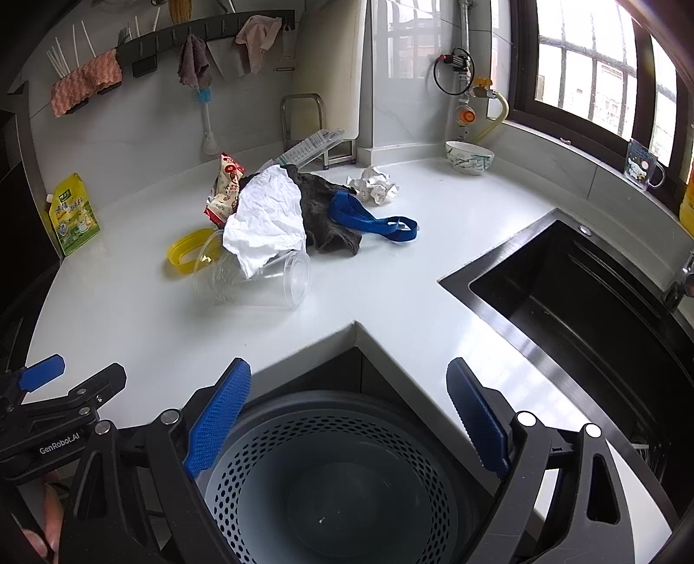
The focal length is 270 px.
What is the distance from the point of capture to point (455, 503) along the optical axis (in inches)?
6.73

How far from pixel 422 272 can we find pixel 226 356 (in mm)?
206

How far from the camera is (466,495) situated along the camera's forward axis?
165 millimetres

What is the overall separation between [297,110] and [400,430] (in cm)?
65.5

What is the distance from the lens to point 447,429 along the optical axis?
0.166 metres

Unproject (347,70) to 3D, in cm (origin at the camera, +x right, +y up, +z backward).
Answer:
(-0.1, 40.3, -34.9)

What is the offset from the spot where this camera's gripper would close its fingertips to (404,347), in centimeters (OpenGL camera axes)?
(4.4, -0.4, -7.6)

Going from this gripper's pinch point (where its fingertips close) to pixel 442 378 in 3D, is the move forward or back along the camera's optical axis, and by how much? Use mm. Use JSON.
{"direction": "forward", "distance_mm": 54}

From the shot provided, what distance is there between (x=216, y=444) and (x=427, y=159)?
69.2 centimetres

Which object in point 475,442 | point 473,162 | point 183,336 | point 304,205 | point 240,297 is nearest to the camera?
point 475,442

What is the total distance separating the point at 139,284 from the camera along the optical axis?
26.9cm

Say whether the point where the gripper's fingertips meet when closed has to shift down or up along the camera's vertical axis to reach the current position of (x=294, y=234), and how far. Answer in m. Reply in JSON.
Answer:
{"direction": "up", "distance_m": 0.097}

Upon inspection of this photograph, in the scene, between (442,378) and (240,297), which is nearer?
(442,378)

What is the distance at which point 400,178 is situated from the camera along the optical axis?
47.7 centimetres

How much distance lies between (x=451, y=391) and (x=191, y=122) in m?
0.711

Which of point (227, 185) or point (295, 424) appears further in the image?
point (227, 185)

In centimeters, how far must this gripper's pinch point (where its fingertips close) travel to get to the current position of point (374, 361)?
10.3

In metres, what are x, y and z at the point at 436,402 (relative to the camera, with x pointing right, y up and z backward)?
(0.062, -0.075, -0.170)

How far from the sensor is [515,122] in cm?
52.0

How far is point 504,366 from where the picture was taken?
18.6 cm

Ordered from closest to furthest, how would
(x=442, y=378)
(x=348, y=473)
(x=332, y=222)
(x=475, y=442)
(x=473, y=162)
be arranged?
(x=475, y=442) → (x=442, y=378) → (x=332, y=222) → (x=348, y=473) → (x=473, y=162)

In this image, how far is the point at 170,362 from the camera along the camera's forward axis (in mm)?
192

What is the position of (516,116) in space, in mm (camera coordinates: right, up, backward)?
(479, 513, -515)

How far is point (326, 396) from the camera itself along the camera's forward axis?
239 mm

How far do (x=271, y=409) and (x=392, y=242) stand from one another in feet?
0.748

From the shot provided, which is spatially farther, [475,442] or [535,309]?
[535,309]

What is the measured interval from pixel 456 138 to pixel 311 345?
2.170 ft
